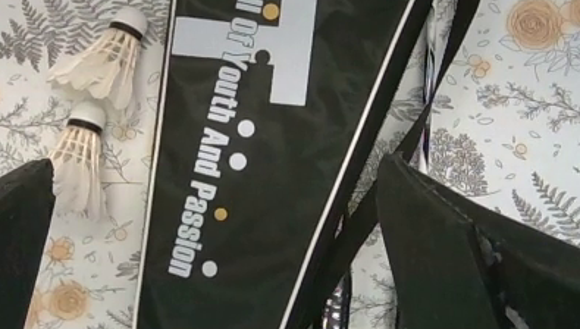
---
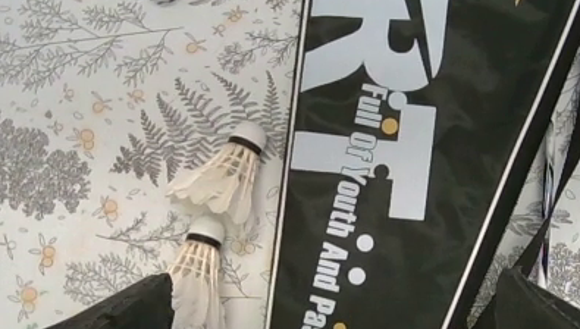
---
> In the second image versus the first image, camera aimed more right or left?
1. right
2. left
2. left
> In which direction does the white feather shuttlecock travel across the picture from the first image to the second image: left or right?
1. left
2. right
2. right
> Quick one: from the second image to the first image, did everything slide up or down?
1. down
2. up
2. up
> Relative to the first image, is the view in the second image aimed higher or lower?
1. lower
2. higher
2. higher
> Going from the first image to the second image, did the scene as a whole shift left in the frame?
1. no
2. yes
1. no
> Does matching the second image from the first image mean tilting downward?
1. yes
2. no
2. no
